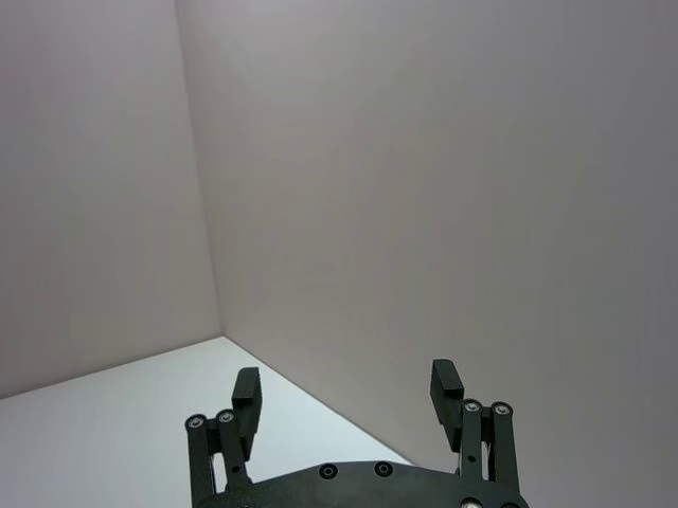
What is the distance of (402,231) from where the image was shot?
0.414 m

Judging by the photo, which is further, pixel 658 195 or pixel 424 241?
pixel 424 241

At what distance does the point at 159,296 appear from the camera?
85.0 centimetres

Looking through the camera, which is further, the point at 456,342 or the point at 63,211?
the point at 63,211

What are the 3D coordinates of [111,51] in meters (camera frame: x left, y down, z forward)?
(0.410, -0.370, 0.751)

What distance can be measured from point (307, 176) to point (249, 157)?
17.1 centimetres

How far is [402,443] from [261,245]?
371 mm

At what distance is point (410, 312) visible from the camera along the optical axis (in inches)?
16.80

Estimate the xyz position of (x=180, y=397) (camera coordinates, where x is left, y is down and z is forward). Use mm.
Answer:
(251, 229, 665)

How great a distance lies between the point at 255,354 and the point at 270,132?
423 mm

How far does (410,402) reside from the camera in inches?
17.89

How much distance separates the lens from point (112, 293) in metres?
0.800

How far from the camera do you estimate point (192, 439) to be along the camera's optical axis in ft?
0.421

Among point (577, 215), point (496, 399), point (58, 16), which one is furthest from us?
point (58, 16)

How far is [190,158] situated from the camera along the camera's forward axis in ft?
2.806

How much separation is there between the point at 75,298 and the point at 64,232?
0.409ft

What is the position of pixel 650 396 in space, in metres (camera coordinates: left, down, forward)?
(-0.198, 0.090, 0.261)

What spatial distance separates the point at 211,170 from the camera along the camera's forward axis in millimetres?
805

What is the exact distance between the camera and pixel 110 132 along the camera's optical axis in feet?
2.516

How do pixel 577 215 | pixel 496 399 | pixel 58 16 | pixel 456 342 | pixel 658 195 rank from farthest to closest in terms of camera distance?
pixel 58 16
pixel 456 342
pixel 496 399
pixel 577 215
pixel 658 195

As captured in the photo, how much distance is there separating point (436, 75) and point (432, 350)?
253 millimetres

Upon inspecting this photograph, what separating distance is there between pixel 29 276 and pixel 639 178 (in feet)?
2.831

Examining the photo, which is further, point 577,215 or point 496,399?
point 496,399
